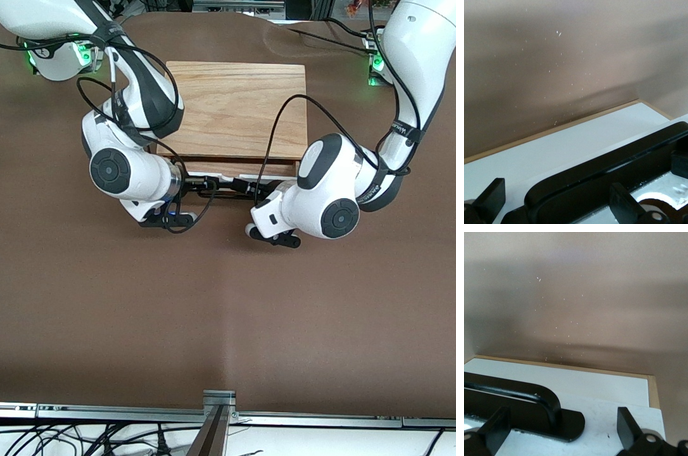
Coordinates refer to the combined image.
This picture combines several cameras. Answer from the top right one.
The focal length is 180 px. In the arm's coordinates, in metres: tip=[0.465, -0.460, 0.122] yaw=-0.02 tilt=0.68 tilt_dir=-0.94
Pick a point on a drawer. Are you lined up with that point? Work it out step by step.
Drawer: at (560, 154)
Going straight down, the gripper lands at: (559, 182)
Offset right in the picture ≈ 0.031 m
Offset up in the picture ≈ -0.052 m (as if seen from straight overhead; perspective puts the point's pixel above the landing spot)
Picture right, in the arm's axes = (cos(yaw), sin(yaw)) = (cos(-0.02), sin(-0.02)) = (1.000, -0.020)
Picture up, in the arm's axes = (-sin(yaw), cos(yaw)) = (0.020, 1.000)
Move = offset right × picture right + offset up × picture up = 0.031 × (1.000, -0.020) + (-0.052) × (0.020, 1.000) = (0.030, -0.053) m
Target = tip + move = (0.465, -0.460) + (0.030, -0.053) = (0.495, -0.513) m
Length of the move = √(0.030² + (-0.053)²) = 0.061 m
Lined up (within 0.02 m)? 0.061 ≥ 0.02, so no
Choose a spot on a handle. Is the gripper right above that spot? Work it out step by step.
Handle: at (615, 161)
Going straight down, the gripper lands at: (559, 182)
Offset right in the picture ≈ 0.038 m
Offset up in the picture ≈ 0.034 m
Picture right, in the arm's axes = (cos(yaw), sin(yaw)) = (cos(-0.02), sin(-0.02)) = (1.000, -0.020)
Picture up, in the arm's axes = (-sin(yaw), cos(yaw)) = (0.020, 1.000)
Move = offset right × picture right + offset up × picture up = 0.038 × (1.000, -0.020) + 0.034 × (0.020, 1.000) = (0.039, 0.033) m
Target = tip + move = (0.465, -0.460) + (0.039, 0.033) = (0.504, -0.427) m
Length of the move = √(0.039² + 0.033²) = 0.051 m
Lined up (within 0.02 m)? 0.051 ≥ 0.02, so no
